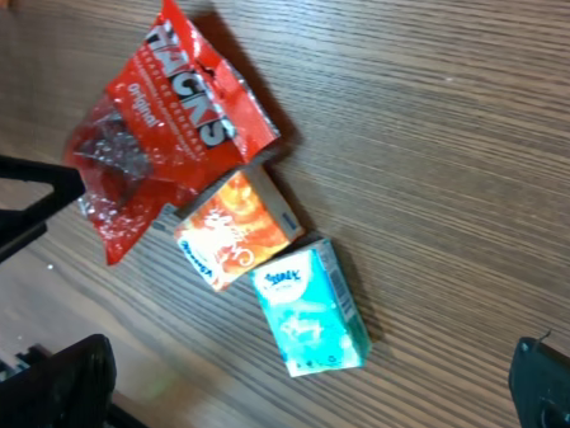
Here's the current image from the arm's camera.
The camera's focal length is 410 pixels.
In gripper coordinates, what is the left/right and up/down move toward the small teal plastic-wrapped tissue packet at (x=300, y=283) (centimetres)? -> left by 0.8 centimetres and down by 6.8 centimetres
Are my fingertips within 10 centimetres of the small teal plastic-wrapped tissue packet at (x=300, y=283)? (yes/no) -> no
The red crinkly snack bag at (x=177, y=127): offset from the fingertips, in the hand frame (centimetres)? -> left by 8.2 centimetres, up by 1.1 centimetres and forward by 17.2 centimetres
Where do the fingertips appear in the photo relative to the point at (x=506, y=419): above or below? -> above
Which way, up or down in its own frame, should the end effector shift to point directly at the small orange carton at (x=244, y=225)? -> down
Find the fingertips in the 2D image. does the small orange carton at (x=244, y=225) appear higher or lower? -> higher
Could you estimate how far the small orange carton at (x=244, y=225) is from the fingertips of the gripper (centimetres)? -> 15.4 centimetres
